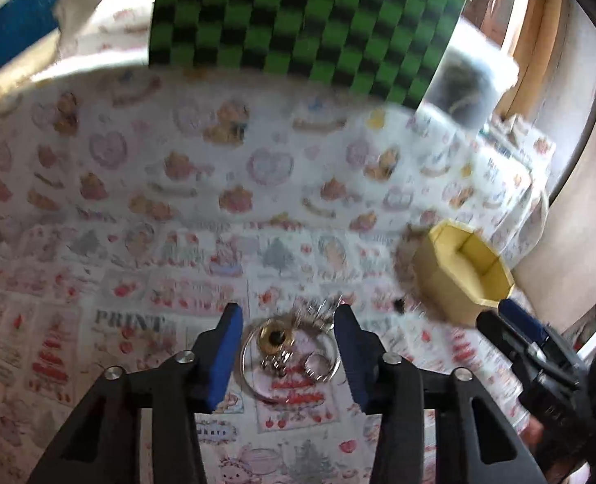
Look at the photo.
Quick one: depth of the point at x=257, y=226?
The point at x=257, y=226 lies at roughly 22.8 centimeters from the camera.

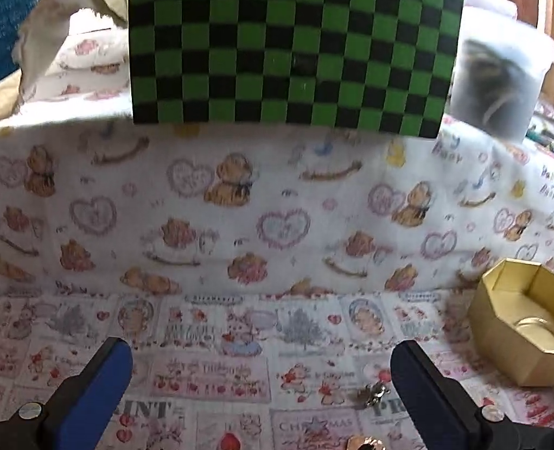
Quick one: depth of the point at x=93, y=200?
The point at x=93, y=200 lies at roughly 19.6 centimeters from the camera.

